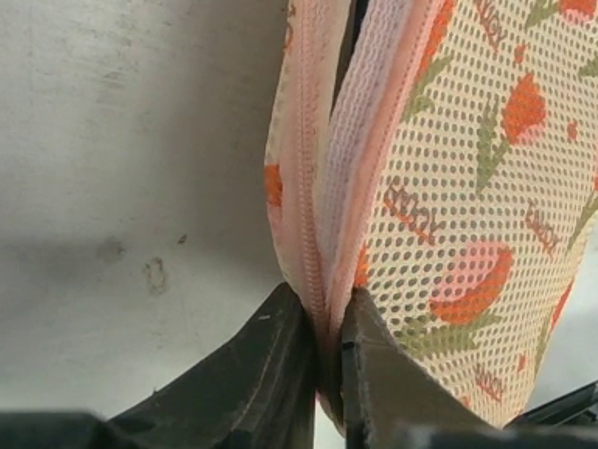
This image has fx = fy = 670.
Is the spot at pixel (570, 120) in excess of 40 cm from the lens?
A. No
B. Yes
A
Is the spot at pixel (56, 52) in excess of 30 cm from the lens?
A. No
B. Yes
A
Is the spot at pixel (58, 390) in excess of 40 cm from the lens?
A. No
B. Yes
A
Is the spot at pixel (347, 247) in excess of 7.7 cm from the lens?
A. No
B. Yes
B
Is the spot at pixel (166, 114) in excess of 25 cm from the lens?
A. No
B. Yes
A
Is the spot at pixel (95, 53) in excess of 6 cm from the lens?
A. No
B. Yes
B
